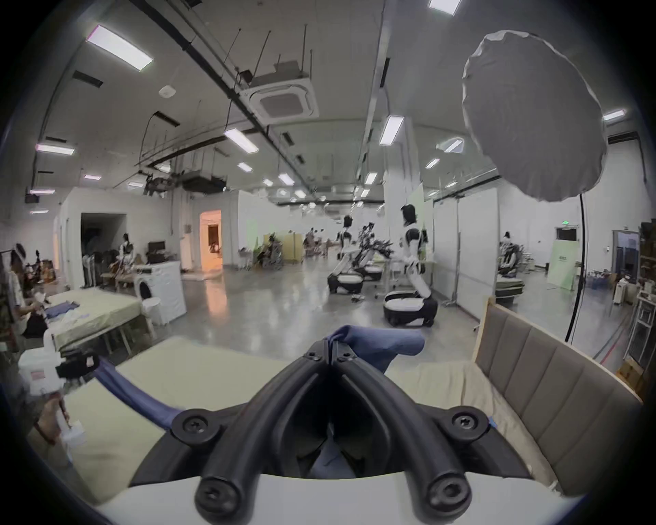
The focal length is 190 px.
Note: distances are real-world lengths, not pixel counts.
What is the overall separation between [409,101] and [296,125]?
3892mm

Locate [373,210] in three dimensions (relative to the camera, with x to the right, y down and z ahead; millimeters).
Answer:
(1914, -2203, 7824)

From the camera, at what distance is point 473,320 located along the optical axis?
2.223 metres

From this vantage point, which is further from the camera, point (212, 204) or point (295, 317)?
point (212, 204)

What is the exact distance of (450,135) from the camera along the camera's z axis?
5.455 metres

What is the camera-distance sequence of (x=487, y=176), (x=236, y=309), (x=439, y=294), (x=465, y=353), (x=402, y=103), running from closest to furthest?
(x=465, y=353), (x=236, y=309), (x=439, y=294), (x=402, y=103), (x=487, y=176)

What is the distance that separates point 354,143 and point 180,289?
7.295 metres

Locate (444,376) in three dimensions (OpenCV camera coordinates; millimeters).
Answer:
(576, 560, 741)

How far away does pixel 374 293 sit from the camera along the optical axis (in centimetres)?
391.9

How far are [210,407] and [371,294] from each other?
3584 mm

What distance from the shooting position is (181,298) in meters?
2.409

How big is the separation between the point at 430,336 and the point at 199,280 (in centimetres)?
582.9

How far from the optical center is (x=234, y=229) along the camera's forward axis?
6.788m

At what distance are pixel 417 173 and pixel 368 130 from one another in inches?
81.02

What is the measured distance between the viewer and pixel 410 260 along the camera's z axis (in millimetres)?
2145

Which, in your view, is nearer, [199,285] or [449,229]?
[449,229]

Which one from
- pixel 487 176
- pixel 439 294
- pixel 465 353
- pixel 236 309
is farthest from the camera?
pixel 487 176

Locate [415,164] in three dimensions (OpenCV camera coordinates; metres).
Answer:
(2.809, -3.149, 5.296)

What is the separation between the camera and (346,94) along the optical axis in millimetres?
4099

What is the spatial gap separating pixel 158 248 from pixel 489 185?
1368.2 cm

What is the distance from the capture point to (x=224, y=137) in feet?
11.806

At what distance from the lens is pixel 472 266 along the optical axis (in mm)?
2342

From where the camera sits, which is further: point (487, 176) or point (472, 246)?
point (487, 176)
